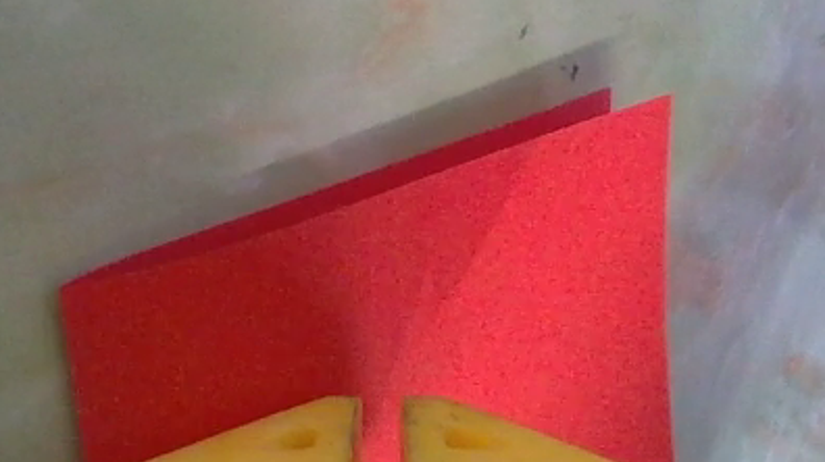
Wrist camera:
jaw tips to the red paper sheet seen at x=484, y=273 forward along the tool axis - 0.8 inches
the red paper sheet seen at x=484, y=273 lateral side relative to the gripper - Right
